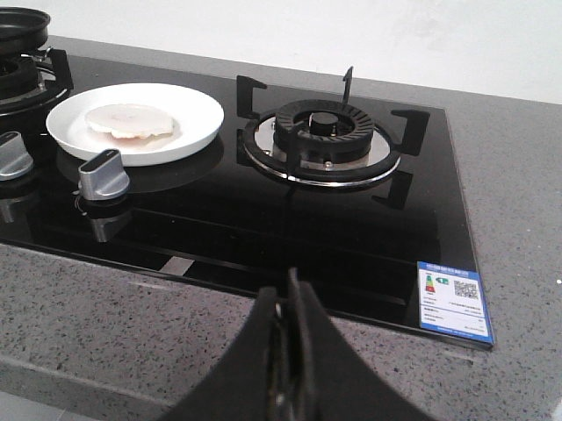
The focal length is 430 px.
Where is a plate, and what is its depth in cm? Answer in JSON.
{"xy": [198, 114], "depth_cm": 51.5}
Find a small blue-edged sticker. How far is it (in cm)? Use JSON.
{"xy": [453, 309], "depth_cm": 30.3}
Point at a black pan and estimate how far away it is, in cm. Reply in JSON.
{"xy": [24, 37], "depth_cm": 50.6}
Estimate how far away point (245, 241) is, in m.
0.349
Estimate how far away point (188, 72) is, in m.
0.682
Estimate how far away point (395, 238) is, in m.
0.365
